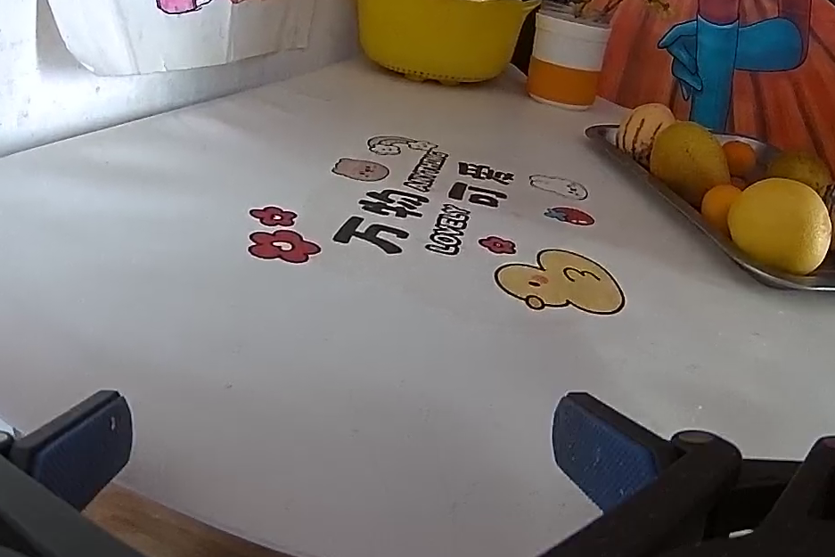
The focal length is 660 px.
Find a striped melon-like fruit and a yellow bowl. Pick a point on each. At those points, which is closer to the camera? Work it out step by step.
Striped melon-like fruit: pixel (646, 119), depth ~ 45.9 cm
Yellow bowl: pixel (418, 31), depth ~ 62.1 cm
Compare the depths: 45.9 < 62.1
Answer: striped melon-like fruit
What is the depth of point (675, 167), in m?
0.399
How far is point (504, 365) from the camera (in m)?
0.217
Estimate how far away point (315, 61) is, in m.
0.652
